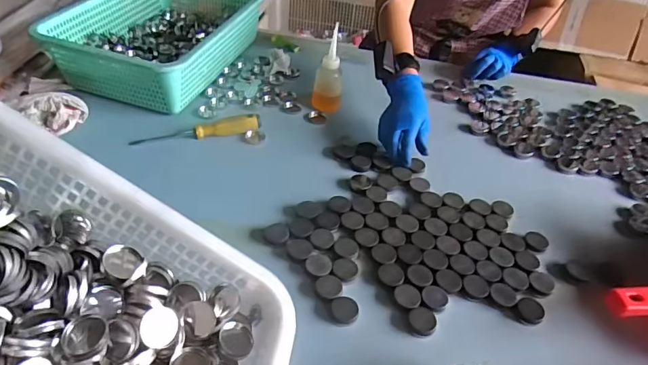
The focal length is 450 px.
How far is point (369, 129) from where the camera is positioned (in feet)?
2.887

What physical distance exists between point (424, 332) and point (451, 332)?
1.35 inches

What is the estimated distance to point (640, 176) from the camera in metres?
0.798

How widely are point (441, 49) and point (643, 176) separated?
0.521 metres

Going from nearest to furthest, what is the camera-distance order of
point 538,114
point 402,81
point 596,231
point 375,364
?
1. point 375,364
2. point 596,231
3. point 402,81
4. point 538,114

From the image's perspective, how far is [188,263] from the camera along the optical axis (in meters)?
0.443

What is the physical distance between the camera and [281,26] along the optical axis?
218.5cm

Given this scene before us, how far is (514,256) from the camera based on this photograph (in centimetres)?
61.7

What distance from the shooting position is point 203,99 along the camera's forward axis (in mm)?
846

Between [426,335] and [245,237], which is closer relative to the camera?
[426,335]

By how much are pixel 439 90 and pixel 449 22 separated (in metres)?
0.241

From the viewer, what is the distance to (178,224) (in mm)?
425

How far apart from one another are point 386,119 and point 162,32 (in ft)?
1.841

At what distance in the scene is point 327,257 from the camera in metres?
0.584

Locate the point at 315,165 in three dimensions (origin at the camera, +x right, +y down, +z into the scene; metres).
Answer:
(-0.014, -0.028, 0.737)

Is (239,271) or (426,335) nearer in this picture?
(239,271)

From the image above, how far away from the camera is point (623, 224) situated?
70.3 centimetres

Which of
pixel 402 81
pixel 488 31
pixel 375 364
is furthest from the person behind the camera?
pixel 488 31

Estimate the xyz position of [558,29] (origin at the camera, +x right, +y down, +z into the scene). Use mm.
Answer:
(970, -631, 1871)

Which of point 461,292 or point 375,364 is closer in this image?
point 375,364

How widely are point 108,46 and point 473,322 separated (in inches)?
31.72

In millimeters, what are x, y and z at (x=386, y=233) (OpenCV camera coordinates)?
(86, 71, 625)

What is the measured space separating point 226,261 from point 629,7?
6.592 ft
